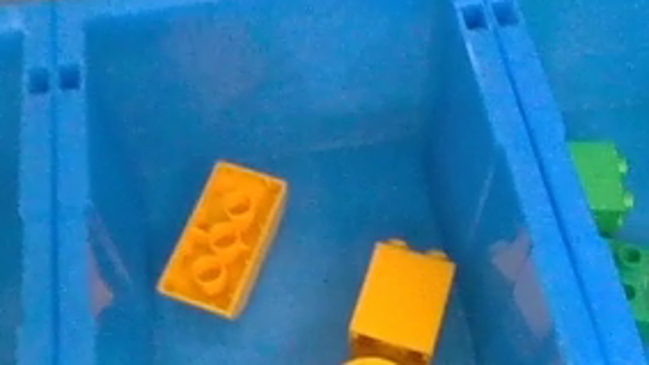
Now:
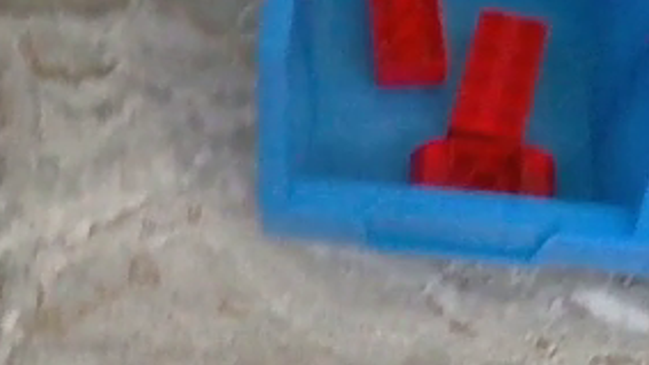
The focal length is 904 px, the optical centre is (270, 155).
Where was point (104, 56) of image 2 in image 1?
out of view
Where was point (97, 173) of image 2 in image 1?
out of view
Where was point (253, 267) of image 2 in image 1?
out of view
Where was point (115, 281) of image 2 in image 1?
out of view
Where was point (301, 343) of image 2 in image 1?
out of view
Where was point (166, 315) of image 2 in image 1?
out of view
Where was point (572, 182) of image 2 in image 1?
out of view
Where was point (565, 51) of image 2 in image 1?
out of view
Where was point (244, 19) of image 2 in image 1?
out of view
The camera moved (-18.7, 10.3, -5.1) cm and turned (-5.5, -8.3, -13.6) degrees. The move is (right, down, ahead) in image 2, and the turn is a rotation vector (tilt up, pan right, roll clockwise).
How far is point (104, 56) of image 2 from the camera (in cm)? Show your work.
Same point in image 1: out of view, so can't triangulate
Depth by eye: about 45.0 cm
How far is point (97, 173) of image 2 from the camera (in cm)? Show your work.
Same point in image 1: out of view, so can't triangulate
Depth by eye: about 42.1 cm
